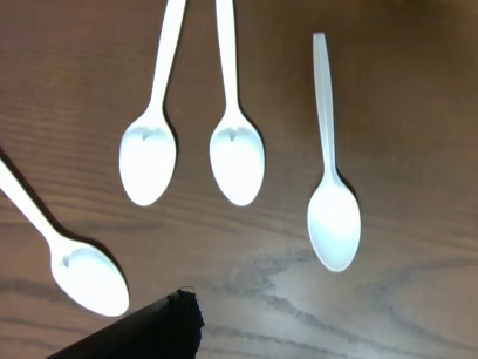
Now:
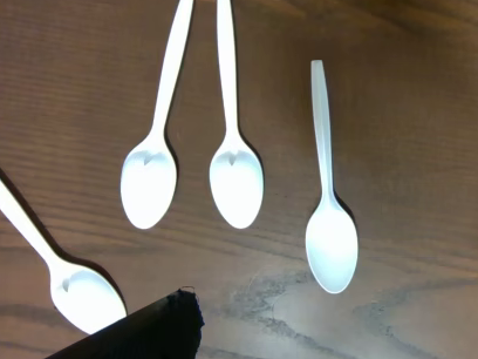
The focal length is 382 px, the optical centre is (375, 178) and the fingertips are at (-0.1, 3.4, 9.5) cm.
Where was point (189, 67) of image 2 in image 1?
[187, 39]
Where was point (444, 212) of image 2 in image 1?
[448, 191]
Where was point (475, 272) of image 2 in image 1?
out of view
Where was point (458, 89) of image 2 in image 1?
[464, 65]
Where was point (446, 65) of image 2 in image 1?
[452, 39]
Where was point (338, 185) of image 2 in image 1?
[340, 162]
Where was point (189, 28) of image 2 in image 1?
out of view
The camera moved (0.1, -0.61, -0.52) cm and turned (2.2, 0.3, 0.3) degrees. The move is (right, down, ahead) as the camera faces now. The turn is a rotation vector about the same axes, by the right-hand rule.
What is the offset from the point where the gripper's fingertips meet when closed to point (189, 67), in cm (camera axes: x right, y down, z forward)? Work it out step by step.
Match in image 1: (187, 39)
Lens distortion: small, but there's too little parallax to triangulate reliably
Estimated depth ~ 27.3 cm
Right of the camera = (x - centre x) * depth / focal length = (189 - 375) * 27.3 / 382 = -13.3 cm
Down from the camera = (y - centre y) * depth / focal length = (67 - 178) * 27.3 / 382 = -7.9 cm
From the fingertips = (right, down, depth) - fingertips = (-13.3, -7.9, 27.3) - (-0.1, 3.4, 9.5) = (-13.2, -11.3, 17.8) cm
If I closed now, would that point be between the fingertips? no
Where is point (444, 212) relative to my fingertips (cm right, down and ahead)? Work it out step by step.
Match in image 1: (448, 191)
Lens distortion: small
With the camera's turn undone = (448, 191) rotated by (-2.2, -0.3, -0.3) degrees = (446, 205)
Disparity in y = 205 - 212 = -7 px, too small to triangulate
Estimated depth ~ 29.5 cm
Right of the camera = (x - centre x) * depth / focal length = (444 - 375) * 29.5 / 382 = 5.3 cm
Down from the camera = (y - centre y) * depth / focal length = (212 - 178) * 29.5 / 382 = 2.6 cm
From the fingertips = (right, down, depth) - fingertips = (5.3, 2.6, 29.5) - (-0.1, 3.4, 9.5) = (5.4, -0.8, 20.0) cm
If I closed now, would that point be between the fingertips? no
